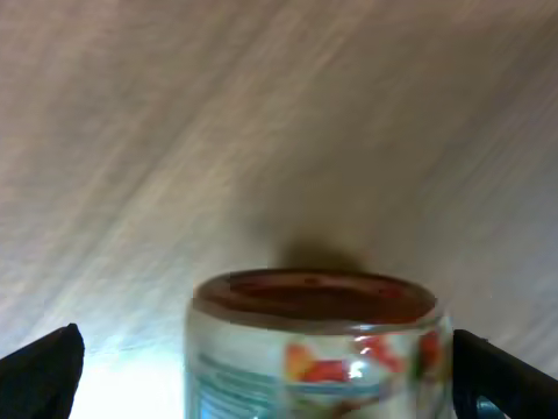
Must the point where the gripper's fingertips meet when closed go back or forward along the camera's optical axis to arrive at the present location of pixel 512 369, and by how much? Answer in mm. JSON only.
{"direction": "back", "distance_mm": 22}

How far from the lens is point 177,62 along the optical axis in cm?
15.0

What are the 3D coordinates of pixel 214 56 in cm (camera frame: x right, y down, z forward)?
(-2.5, -6.0, 14.6)

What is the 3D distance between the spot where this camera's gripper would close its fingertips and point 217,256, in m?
0.06

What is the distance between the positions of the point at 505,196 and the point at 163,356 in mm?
138

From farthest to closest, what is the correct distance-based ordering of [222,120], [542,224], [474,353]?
[222,120] → [542,224] → [474,353]

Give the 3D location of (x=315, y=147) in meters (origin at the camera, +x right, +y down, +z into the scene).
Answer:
(0.013, -0.022, 0.137)

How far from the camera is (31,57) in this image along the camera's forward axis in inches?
6.57

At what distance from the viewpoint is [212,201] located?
146 mm

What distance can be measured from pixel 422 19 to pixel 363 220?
0.234 feet

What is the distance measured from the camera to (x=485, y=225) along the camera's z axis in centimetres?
12.5

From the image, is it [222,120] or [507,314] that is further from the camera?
[222,120]

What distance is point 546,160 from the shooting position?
0.396 ft

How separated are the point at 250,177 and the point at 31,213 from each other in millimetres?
105

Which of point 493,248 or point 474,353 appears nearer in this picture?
point 474,353

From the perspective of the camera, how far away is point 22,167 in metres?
0.17

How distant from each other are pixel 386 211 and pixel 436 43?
5.9cm

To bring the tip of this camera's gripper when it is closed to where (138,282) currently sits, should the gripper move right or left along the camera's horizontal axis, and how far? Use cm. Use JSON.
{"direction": "left", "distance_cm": 5.4}

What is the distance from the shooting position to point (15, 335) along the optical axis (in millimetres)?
168

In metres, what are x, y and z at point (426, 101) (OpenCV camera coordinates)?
(0.049, -0.036, 0.129)

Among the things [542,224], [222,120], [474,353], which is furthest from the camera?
[222,120]

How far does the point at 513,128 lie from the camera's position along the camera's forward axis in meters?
0.12

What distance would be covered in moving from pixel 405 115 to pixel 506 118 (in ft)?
0.10

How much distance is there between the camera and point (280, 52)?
14.0cm

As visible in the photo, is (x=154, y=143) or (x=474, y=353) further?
(x=154, y=143)

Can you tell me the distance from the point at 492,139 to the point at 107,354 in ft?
0.55

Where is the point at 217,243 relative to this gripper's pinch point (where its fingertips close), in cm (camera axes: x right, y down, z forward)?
(-2.0, -2.1, 5.1)
